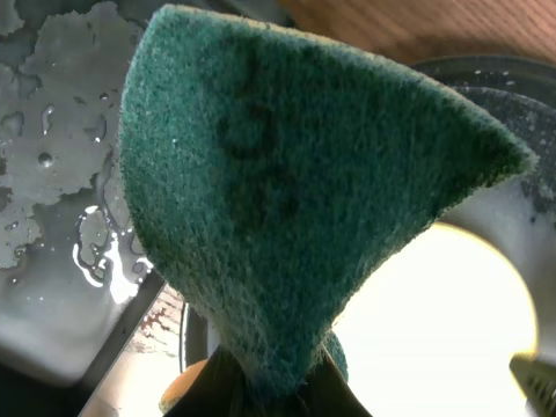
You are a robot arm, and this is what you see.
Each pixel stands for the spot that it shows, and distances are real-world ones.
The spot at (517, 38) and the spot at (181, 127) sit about 26 centimeters from each other.
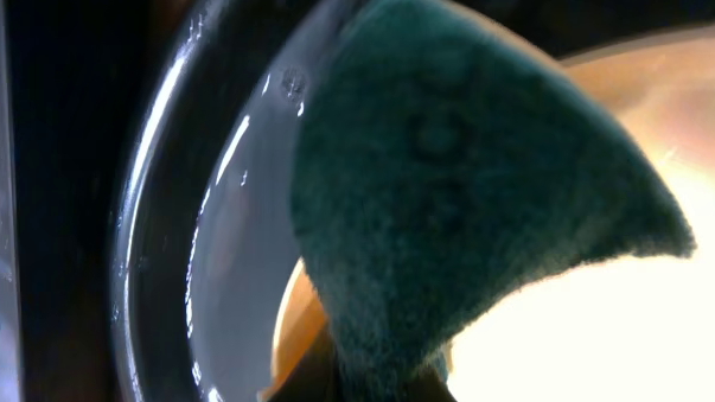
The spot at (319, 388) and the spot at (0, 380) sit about 19 centimeters from each other.
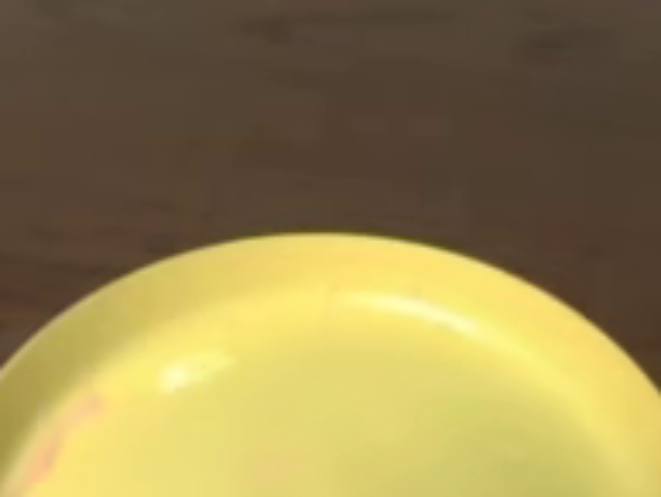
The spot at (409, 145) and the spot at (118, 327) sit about 18 centimeters from each other.
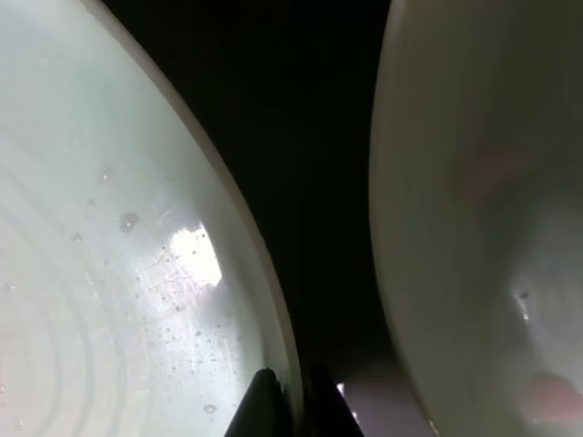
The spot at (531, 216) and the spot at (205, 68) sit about 6 centimeters from each other.
